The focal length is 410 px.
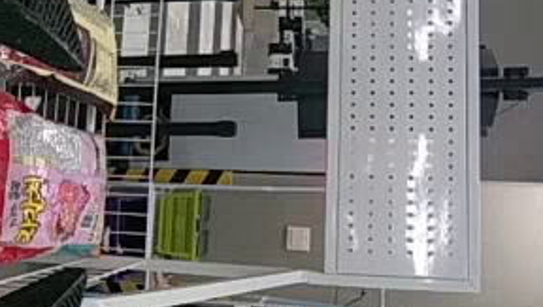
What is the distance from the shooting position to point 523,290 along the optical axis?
2051 millimetres

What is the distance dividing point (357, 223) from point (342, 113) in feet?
0.480

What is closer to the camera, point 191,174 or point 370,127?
point 370,127

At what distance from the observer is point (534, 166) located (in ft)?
8.978

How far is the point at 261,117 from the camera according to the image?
231.7cm

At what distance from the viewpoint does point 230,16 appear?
5.765m

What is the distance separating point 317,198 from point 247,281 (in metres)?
1.777

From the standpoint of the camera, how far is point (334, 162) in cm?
55.0

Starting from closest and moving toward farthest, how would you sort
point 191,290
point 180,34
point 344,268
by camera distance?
point 191,290
point 344,268
point 180,34

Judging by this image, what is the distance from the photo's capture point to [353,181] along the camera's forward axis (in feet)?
1.792

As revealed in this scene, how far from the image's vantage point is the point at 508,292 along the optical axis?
2.059 meters

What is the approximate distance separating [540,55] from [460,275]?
2.955m

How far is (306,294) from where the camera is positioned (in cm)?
217.7

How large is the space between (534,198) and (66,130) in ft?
7.416

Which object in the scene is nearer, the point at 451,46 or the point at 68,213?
the point at 68,213

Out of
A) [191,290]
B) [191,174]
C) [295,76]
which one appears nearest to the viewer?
[191,290]

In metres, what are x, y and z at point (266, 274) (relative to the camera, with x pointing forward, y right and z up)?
(0.503, -0.007, -0.150)

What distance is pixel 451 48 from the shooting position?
564 millimetres

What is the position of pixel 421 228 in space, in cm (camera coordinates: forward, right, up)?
(53.8, 19.2, -9.8)

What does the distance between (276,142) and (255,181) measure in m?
0.255

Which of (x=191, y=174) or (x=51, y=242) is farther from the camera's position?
(x=191, y=174)

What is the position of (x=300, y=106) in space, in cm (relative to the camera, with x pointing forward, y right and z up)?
(155.6, 10.6, 17.6)

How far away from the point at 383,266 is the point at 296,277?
0.115 meters
